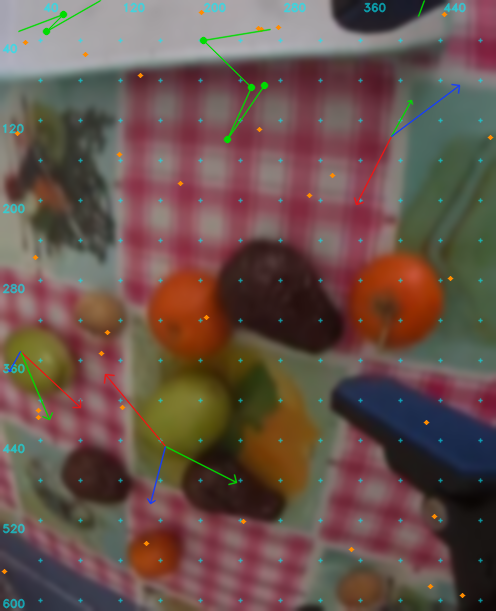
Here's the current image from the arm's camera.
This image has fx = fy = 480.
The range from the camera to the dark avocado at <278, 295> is 7 inches.
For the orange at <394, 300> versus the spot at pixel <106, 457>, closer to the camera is the orange at <394, 300>.
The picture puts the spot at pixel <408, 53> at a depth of 6 inches.
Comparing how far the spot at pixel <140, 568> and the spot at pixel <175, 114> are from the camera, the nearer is the spot at pixel <175, 114>.
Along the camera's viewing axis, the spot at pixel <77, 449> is 11 inches out.
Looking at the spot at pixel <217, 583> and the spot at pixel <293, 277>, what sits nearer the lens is the spot at pixel <293, 277>.
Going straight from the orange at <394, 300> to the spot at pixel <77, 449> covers 9 inches.
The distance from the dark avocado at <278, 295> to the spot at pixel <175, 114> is 4 inches.
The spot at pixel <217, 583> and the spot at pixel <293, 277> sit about 10 inches from each other.
